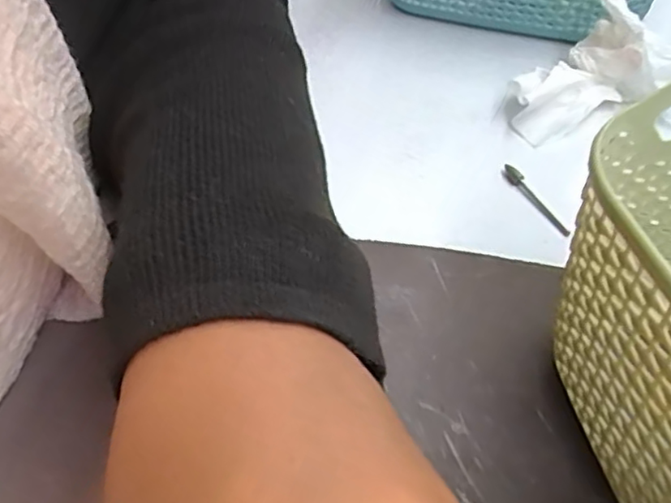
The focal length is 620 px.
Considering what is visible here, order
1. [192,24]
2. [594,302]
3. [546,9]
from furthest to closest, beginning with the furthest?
[546,9]
[192,24]
[594,302]

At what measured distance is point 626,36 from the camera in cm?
29.0

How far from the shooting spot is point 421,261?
23.6 centimetres

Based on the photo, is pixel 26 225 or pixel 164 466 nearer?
pixel 164 466

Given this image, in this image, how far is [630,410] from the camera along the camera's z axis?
147mm

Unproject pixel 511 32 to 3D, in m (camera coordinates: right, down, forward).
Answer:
(0.101, -0.125, 0.356)

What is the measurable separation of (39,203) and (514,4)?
0.278 m

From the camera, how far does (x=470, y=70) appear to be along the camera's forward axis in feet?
1.107

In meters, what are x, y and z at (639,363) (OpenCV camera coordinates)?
(0.068, 0.025, 0.139)

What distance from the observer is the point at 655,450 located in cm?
13.9

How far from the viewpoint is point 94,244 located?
186mm

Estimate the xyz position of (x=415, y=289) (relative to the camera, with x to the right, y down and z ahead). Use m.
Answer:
(0.029, 0.014, 0.230)

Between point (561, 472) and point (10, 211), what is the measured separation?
0.558 ft

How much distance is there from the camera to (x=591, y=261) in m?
0.153

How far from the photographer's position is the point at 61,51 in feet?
0.676

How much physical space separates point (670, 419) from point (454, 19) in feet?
0.961

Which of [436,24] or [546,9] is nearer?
[546,9]

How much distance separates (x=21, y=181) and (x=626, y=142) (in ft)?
0.523

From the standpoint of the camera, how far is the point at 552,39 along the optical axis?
349 millimetres

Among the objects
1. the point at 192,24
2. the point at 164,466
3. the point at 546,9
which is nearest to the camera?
the point at 164,466

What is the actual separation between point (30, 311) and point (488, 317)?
15.2cm

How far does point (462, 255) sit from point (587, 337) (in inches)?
3.03

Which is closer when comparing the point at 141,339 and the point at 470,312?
the point at 141,339
